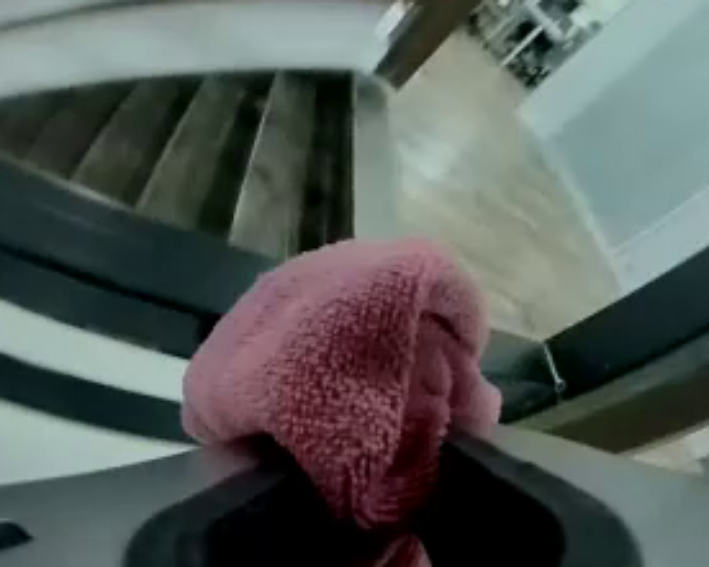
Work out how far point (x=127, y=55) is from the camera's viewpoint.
1.40 meters.
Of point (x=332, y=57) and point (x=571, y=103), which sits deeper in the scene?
Point (x=571, y=103).
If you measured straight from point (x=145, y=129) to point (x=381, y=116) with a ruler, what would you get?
0.86 meters.
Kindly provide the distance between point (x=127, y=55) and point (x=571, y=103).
3.11 meters.
